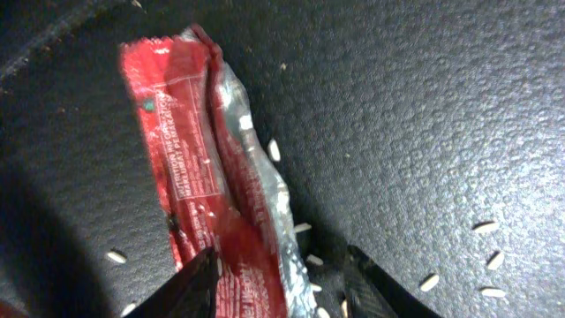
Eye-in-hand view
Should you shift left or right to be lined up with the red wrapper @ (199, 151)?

left

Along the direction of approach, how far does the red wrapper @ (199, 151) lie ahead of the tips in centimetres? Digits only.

0.7

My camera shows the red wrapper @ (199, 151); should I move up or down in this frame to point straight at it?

up

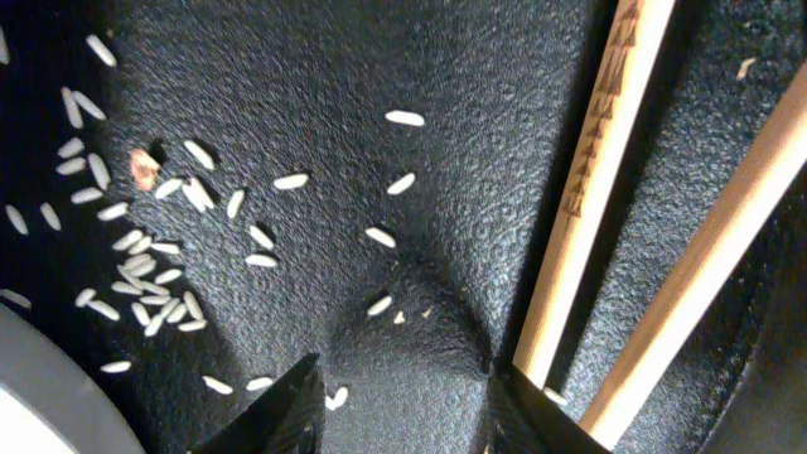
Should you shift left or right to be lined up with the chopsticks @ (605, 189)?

right

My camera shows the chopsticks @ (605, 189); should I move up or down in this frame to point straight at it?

up

